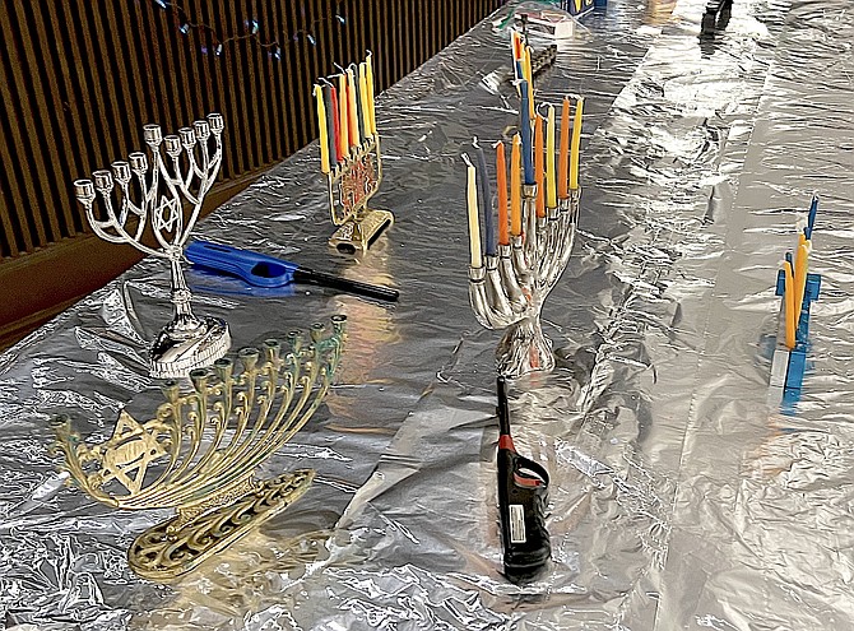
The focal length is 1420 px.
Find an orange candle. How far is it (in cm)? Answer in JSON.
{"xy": [502, 195], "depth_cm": 121.6}
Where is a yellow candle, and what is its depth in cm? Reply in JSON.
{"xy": [473, 218], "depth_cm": 119.2}
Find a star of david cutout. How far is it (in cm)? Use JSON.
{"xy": [130, 453], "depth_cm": 107.3}
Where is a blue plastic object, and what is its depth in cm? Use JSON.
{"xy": [275, 269], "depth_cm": 150.2}
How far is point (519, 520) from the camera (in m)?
1.111
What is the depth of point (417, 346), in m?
1.386
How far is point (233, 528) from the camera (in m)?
1.136
